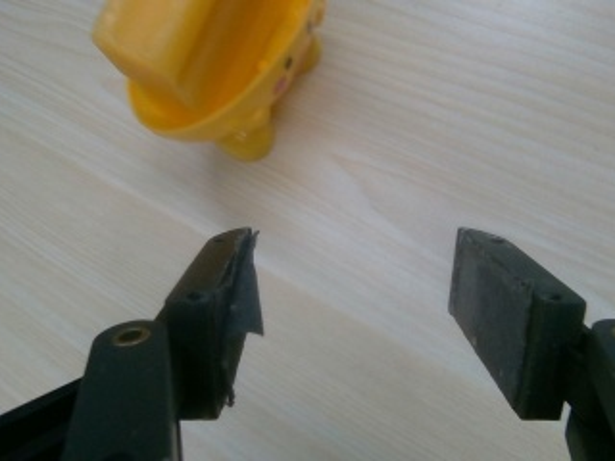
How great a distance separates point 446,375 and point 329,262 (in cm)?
7.3

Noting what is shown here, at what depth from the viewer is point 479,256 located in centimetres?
9.1

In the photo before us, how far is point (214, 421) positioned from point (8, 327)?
0.414 feet

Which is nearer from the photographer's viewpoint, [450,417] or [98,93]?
[450,417]

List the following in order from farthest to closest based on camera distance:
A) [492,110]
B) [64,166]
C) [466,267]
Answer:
[64,166] → [492,110] → [466,267]

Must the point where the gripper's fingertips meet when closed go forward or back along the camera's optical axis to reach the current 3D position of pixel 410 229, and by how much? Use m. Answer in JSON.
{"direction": "forward", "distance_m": 0.088}

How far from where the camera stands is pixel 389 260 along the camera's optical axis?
0.198 metres

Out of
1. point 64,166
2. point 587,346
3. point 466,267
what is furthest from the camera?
point 64,166

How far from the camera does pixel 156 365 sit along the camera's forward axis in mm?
61

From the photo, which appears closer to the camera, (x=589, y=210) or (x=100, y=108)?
(x=589, y=210)

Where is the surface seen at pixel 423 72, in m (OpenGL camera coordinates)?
(0.062, 0.085, -0.222)

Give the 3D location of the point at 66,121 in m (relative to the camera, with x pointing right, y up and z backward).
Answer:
(-0.146, 0.066, -0.254)

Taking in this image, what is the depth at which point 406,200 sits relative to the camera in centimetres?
20.4

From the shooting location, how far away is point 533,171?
0.647 feet

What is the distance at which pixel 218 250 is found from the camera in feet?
0.301

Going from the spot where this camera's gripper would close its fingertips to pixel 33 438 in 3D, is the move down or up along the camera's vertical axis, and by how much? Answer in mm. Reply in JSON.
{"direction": "down", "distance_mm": 23}

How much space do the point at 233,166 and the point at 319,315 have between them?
93 mm

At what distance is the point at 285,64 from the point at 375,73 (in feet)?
0.230

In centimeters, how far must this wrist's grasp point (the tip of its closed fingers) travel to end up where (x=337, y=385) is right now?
9.6

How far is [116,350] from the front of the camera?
2.53 inches

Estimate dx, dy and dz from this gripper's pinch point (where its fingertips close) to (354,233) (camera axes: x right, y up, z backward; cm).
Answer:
(1.2, 0.7, -9.2)

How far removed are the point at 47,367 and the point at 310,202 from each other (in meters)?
0.159

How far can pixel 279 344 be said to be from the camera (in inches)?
7.72

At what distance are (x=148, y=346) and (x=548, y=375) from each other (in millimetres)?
67

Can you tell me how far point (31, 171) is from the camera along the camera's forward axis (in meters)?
0.248

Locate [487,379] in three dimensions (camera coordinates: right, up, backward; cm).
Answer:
(7.6, -6.3, -17.5)
